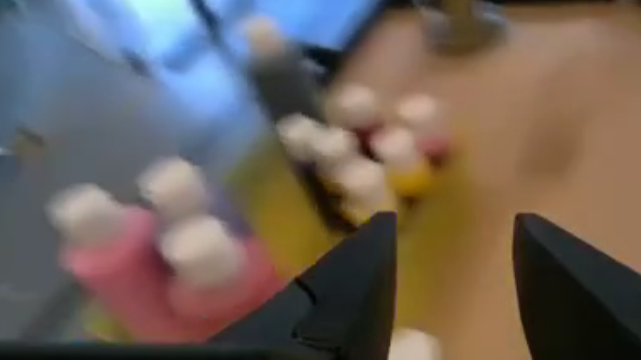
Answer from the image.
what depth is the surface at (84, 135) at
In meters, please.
~2.60 metres
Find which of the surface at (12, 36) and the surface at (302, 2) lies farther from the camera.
the surface at (12, 36)
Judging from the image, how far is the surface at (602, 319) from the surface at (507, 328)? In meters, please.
~0.31 metres
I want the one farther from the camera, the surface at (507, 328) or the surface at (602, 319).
the surface at (507, 328)
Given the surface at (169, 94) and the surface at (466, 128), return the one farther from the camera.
the surface at (169, 94)
